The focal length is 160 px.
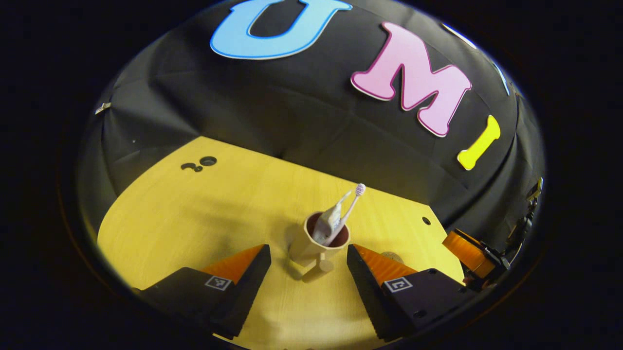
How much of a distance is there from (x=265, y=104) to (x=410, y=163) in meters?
0.50

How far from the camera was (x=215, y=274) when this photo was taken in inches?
2.80

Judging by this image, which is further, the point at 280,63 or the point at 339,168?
the point at 339,168

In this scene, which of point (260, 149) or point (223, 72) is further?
point (260, 149)

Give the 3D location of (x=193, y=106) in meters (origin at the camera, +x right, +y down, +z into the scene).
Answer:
(-0.372, -0.259, 0.342)

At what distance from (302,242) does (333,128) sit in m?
0.33

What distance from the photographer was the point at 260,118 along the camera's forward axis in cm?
39.1

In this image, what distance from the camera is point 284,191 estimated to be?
15.31 inches

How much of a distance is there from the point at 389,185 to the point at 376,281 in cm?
52.9

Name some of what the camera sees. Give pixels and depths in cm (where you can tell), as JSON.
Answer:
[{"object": "tan cup", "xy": [311, 245], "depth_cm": 18.8}, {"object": "toothbrush", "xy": [360, 190]}, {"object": "coaster", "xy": [392, 254], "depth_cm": 30.7}, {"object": "white toothpaste tube", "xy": [330, 219], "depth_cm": 20.1}, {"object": "wooden table", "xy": [204, 218], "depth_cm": 24.1}]

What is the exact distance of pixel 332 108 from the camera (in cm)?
35.7

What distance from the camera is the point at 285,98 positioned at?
1.132 ft

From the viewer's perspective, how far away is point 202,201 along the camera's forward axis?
0.886 feet

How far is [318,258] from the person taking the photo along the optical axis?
7.13 inches

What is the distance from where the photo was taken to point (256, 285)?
0.09 metres

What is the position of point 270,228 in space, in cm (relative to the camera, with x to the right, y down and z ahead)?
(-7.9, 11.3, 28.5)

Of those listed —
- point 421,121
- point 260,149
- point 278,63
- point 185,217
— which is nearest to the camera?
point 185,217

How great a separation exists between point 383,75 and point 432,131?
248 mm
